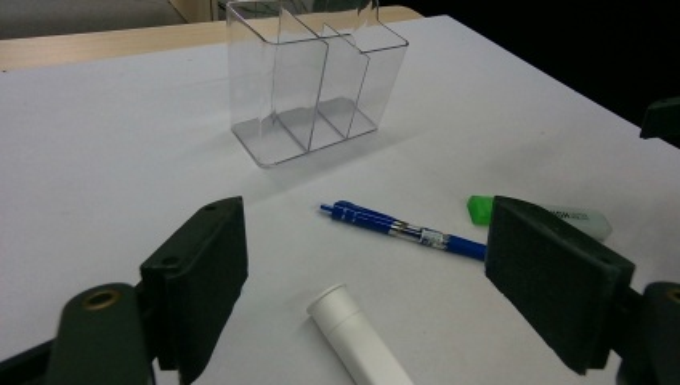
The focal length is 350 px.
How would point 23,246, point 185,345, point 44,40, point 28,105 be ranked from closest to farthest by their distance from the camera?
point 185,345, point 23,246, point 28,105, point 44,40

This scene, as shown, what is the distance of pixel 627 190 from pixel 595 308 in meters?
0.377

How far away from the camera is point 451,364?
0.642 feet

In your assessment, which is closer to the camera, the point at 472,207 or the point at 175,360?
the point at 175,360

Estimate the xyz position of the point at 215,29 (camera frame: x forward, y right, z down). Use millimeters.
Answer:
(449, -159, -211)

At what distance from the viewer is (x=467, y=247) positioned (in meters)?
0.245

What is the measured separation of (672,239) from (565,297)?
1.150ft

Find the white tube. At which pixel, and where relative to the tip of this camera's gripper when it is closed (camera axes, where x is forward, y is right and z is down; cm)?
(358,337), offset (6.1, -0.1, 6.6)

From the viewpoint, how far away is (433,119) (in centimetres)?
36.7

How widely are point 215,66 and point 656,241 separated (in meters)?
0.444

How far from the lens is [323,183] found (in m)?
0.271

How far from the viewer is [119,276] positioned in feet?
0.628

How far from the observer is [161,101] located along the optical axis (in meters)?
0.299

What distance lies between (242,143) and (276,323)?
0.486 ft

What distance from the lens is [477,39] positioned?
1.814 ft

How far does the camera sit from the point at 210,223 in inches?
3.14

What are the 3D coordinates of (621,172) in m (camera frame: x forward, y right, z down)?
(0.370, 0.305, -0.021)

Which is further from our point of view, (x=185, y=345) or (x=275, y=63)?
(x=275, y=63)
